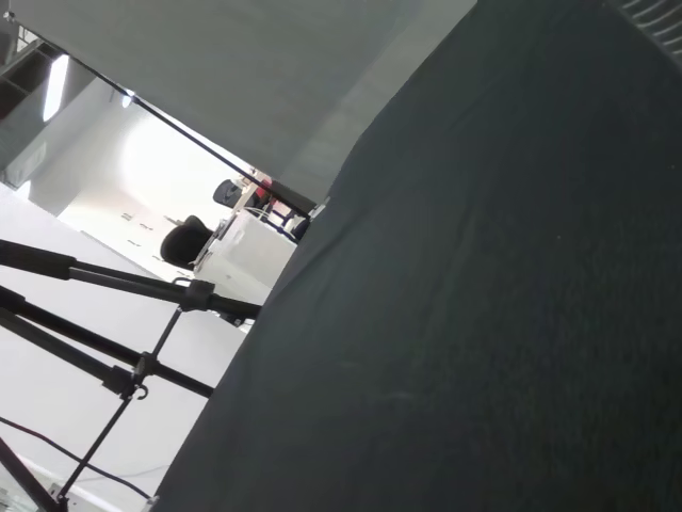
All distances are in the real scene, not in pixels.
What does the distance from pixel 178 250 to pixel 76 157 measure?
4.846 m

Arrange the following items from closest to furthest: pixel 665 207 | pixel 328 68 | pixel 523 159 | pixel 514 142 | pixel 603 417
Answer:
pixel 603 417 < pixel 665 207 < pixel 523 159 < pixel 514 142 < pixel 328 68

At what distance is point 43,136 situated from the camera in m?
7.616

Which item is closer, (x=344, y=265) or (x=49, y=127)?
(x=344, y=265)

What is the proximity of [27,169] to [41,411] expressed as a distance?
6102mm

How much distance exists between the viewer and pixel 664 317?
0.170 metres

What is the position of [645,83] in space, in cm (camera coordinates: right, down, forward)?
(11.9, -6.8, 25.9)

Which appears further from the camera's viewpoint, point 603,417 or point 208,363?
point 208,363

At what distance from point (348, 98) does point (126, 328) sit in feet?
3.740

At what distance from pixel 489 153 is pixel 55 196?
807.7cm

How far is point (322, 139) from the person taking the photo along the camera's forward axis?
2.299 metres

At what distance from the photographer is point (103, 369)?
907mm

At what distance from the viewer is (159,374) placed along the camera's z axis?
3.344 ft

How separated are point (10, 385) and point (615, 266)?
7.493 ft

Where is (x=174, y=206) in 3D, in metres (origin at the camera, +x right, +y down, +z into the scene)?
(-2.066, -0.617, 7.944)

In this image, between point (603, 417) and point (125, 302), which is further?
point (125, 302)

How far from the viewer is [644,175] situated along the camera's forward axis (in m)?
0.220

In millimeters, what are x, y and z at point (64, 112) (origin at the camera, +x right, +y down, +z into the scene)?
(-3271, -1694, 7692)

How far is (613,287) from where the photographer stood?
198 millimetres

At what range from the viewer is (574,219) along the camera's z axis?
242 millimetres

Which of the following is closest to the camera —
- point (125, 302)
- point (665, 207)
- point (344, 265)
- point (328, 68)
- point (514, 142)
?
point (665, 207)

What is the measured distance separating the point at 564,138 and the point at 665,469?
187 mm

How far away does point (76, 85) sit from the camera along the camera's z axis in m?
7.750
